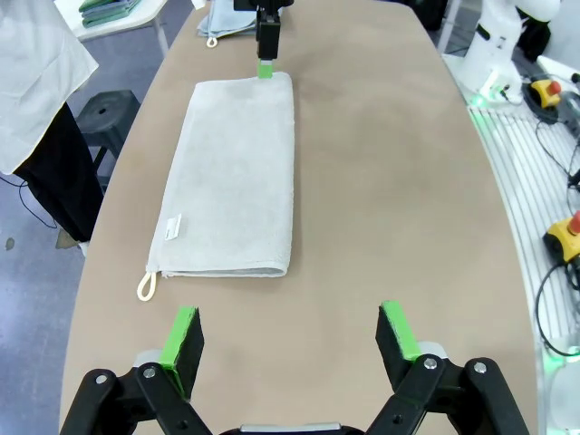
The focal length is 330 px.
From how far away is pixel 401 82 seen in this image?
1.821ft

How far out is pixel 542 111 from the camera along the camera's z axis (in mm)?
721

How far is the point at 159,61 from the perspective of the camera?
207.6cm

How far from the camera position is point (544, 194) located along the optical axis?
0.605 m

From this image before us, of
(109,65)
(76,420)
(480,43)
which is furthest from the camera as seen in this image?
(109,65)

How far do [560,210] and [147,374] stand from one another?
0.847 meters

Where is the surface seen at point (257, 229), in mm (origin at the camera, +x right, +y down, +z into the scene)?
(-39, 8, 404)

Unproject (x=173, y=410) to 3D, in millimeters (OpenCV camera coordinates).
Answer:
(-32, 51, 76)

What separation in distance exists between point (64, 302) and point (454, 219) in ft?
5.080

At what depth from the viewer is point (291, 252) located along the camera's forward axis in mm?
394

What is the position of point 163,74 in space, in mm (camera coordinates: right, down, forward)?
(-251, -296, 577)

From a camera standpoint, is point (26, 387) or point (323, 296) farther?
point (26, 387)

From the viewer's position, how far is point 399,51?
61.0 cm

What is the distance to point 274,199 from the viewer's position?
42.4cm

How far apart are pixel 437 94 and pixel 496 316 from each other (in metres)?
0.408

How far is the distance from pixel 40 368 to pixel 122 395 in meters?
1.584

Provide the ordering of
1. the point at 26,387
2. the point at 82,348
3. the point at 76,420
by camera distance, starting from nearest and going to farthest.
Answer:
the point at 76,420 < the point at 82,348 < the point at 26,387

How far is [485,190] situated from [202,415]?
0.484 metres

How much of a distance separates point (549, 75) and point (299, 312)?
1172 millimetres

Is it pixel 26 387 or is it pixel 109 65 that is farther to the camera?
pixel 109 65

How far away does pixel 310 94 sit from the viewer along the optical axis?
532mm

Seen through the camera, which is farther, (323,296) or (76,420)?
(323,296)

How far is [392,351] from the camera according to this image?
113 mm
